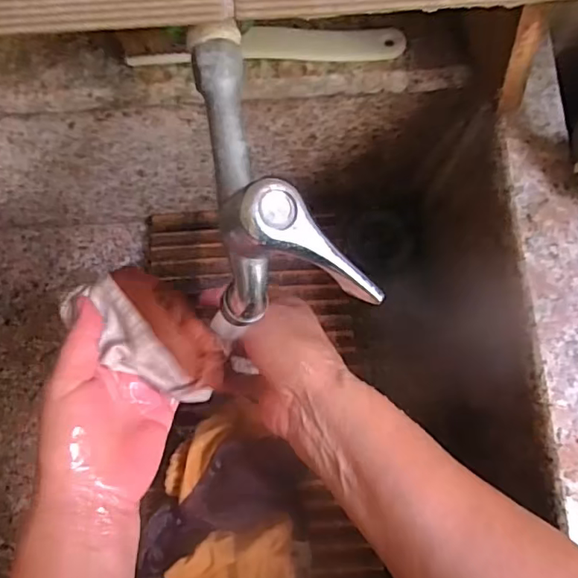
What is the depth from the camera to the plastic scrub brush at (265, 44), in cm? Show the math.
Opposite edges: (127, 56), (404, 52)
Physical size across the view: about 16.6 cm
Size in the image = sqrt((404 - 127)^2 + (56 - 52)^2) = 277 px
Focal length: about 540 px
Depth = focal length * physical size / size in the image = 540 * 16.6 / 277 = 32.4 cm
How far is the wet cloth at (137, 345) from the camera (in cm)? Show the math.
Opposite edges: (99, 278), (189, 403)
Physical size across the view: about 9.5 cm
Size in the image = sqrt((189 - 99)^2 + (403 - 278)^2) = 154 px
Depth = focal length * physical size / size in the image = 540 * 9.5 / 154 = 33.3 cm
